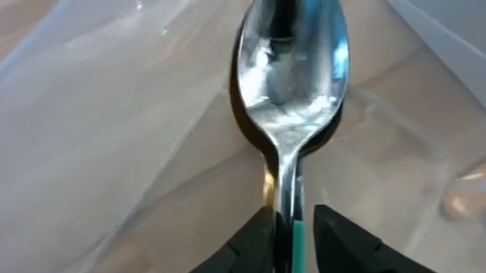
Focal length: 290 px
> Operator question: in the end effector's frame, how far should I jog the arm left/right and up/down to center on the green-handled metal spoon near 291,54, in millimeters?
left by 1mm, up by 57mm
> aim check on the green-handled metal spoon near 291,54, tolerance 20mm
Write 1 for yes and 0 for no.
0
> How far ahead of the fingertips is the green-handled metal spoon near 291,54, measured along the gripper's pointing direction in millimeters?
17mm
